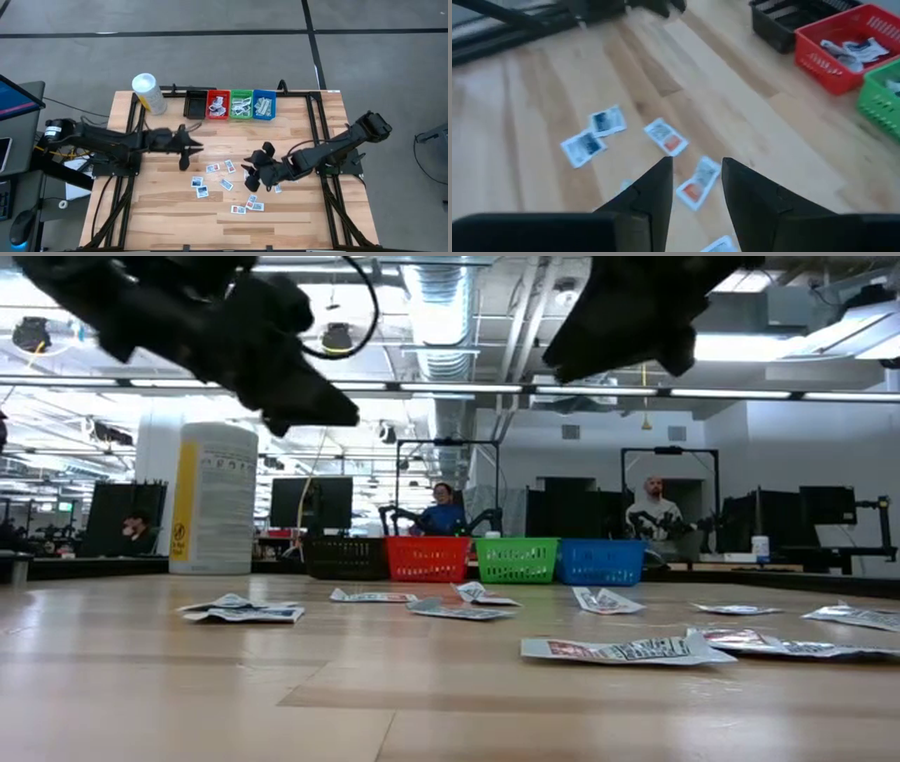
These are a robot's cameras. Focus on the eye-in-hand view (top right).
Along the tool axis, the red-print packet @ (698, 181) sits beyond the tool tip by 0.138m.
